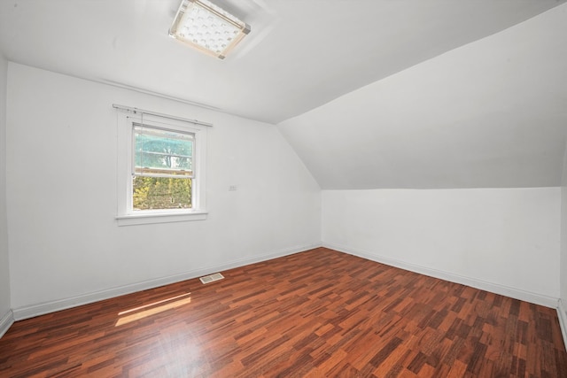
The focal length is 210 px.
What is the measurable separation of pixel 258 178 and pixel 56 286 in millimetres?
2860

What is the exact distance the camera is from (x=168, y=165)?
3053mm

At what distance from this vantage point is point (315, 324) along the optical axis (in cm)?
209

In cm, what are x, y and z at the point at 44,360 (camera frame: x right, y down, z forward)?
(-184, 133, 163)

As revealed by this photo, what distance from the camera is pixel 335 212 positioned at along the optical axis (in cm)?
474

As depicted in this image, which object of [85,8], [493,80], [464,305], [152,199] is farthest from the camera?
[152,199]

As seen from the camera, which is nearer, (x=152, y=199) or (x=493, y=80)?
(x=493, y=80)

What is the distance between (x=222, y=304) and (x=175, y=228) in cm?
127

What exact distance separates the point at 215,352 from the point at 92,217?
2108 millimetres

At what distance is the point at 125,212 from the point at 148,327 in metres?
1.40

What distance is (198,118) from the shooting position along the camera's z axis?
320cm

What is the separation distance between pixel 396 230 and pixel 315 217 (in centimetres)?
171

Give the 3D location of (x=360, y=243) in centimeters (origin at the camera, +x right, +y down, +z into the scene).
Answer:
(154, 111, 426)

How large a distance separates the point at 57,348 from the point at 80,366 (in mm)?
410

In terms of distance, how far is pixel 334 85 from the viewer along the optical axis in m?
2.55

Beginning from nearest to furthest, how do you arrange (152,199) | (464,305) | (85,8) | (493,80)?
(85,8) < (493,80) < (464,305) < (152,199)

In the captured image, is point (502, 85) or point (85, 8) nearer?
point (85, 8)

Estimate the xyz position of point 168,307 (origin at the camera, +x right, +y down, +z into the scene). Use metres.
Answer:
(-1.29, 1.33, 2.37)

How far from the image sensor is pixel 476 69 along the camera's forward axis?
1.94 metres

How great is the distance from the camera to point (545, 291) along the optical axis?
2457 mm

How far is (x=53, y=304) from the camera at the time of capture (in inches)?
89.5

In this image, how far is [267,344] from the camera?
1.81 meters

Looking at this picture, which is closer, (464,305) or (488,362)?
(488,362)
